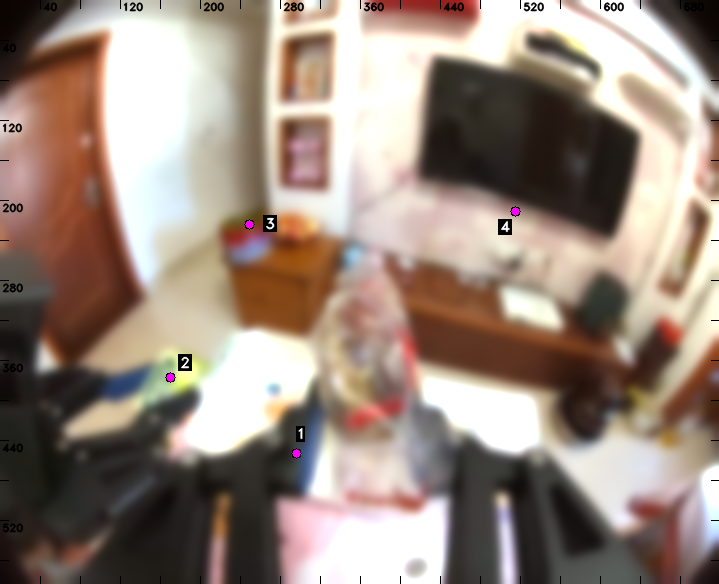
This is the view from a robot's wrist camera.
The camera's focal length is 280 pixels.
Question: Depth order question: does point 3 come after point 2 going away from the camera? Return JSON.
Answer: {"answer": true}

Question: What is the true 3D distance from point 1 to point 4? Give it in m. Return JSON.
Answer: {"answer_m": 1.44}

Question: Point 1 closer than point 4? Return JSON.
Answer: {"answer": true}

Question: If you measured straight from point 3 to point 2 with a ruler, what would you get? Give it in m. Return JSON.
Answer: {"answer_m": 1.26}

